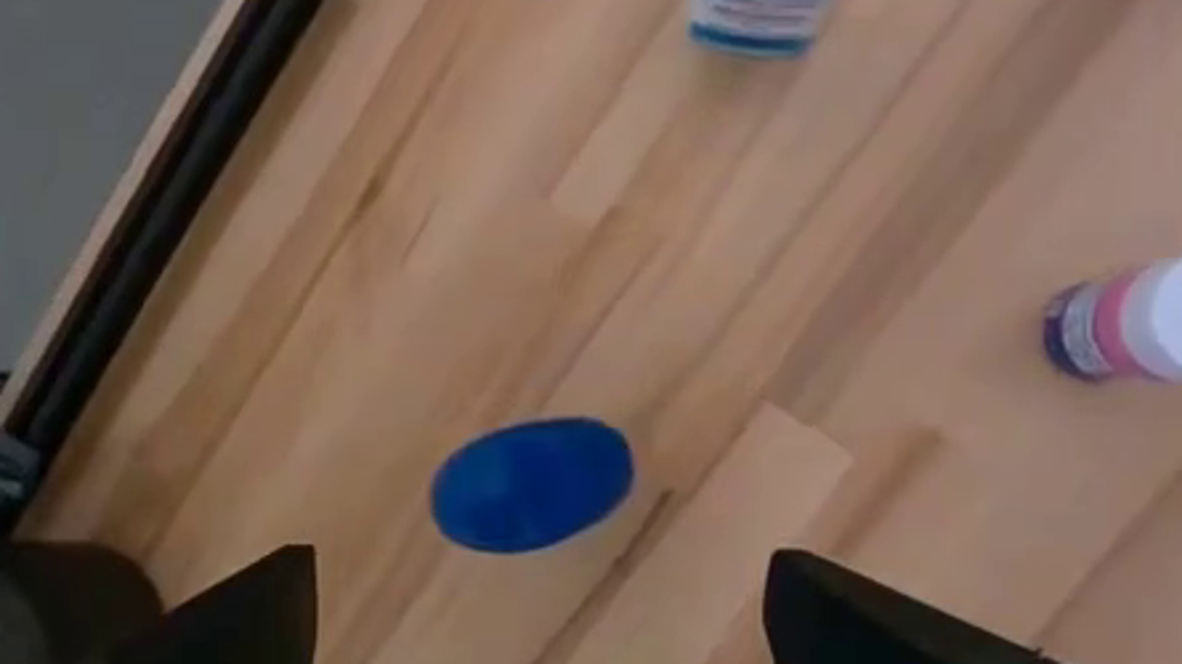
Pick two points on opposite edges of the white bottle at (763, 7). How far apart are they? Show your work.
Actual size ≈ 4.6 cm
Endpoints: (691, 7), (824, 7)
Size in the image = 824 - 691 = 133 px
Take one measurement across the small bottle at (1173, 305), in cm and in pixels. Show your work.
Actual size ≈ 3.5 cm
Endpoints: (1170, 261), (1180, 380)
Size in the image = sqrt((1180 - 1170)^2 + (380 - 261)^2) = 119 px
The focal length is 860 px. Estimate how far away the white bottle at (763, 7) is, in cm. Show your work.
Distance from the camera = focal length * actual size / size in the image = 860 * 4.6 / 133 = 29.7 cm
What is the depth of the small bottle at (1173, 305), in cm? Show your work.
Distance from the camera = focal length * actual size / size in the image = 860 * 3.5 / 119 = 25.3 cm
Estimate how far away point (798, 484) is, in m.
0.342
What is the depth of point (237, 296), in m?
0.387
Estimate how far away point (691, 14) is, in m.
0.325
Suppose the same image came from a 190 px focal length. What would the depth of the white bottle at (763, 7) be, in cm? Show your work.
Distance from the camera = focal length * actual size / size in the image = 190 * 4.6 / 133 = 6.6 cm
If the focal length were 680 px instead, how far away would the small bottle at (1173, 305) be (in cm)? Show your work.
Distance from the camera = focal length * actual size / size in the image = 680 * 3.5 / 119 = 20.0 cm
